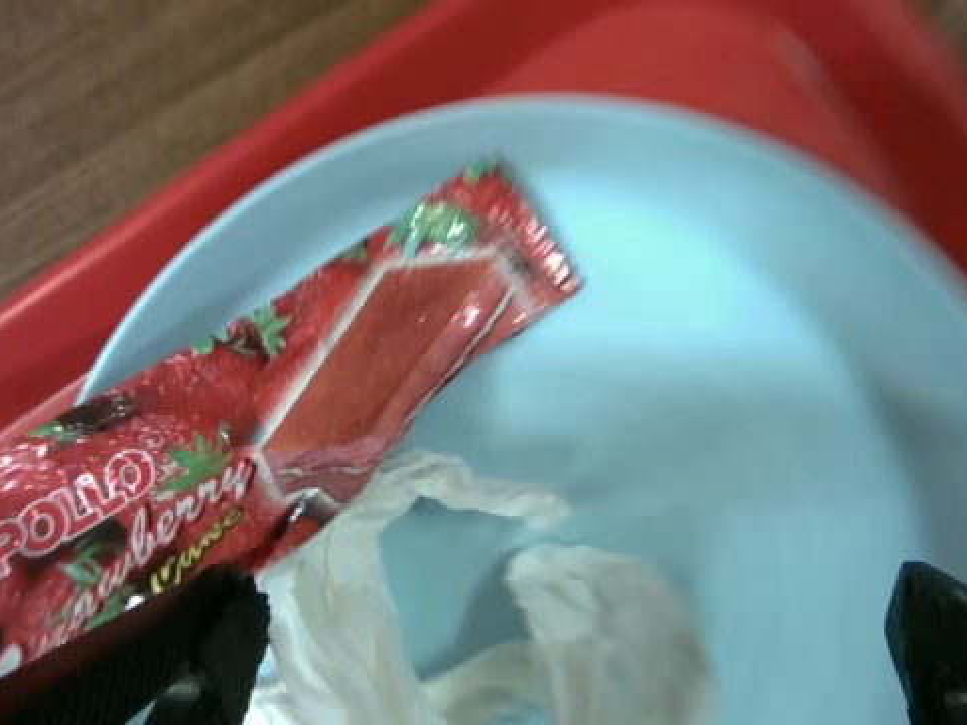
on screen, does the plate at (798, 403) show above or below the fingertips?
above
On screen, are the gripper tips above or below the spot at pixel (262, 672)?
above
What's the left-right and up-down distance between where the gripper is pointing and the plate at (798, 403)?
0.044 metres to the right / 0.009 metres up
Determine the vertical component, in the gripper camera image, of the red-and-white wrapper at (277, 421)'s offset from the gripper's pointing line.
0.015 metres up
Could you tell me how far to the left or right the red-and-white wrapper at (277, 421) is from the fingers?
0.050 metres to the left
